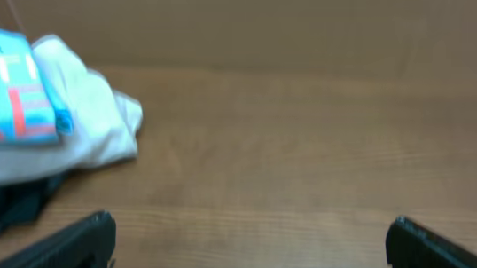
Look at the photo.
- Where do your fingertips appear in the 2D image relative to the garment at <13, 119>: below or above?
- Below
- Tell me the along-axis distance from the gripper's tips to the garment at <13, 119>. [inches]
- Approx. 6.1in
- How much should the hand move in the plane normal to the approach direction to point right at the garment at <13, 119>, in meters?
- 0.208m to the left, 0.032m down
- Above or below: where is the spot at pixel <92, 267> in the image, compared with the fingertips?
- Below
